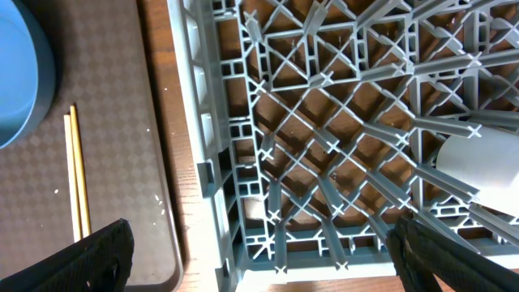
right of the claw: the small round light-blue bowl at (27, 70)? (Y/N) N
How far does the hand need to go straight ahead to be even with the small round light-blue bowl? 24.1 cm
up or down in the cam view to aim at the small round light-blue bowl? up
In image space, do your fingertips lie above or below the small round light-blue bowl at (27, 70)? below
